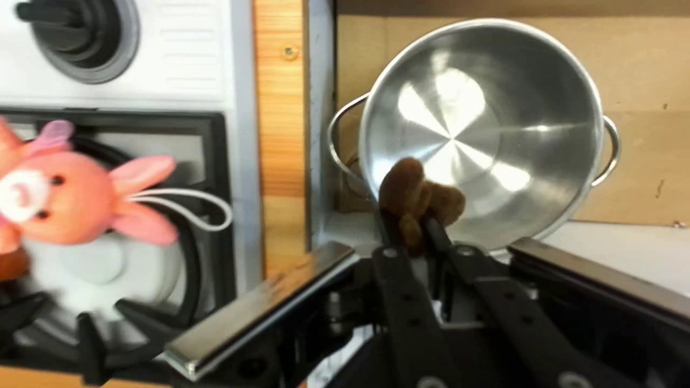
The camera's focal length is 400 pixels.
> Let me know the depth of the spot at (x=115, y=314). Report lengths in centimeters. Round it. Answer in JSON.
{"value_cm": 20}
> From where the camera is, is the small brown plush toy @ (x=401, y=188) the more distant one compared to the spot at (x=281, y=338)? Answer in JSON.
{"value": true}
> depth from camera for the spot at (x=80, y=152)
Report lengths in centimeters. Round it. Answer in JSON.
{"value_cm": 17}
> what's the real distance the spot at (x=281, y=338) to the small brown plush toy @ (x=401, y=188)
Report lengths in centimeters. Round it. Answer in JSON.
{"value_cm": 8}
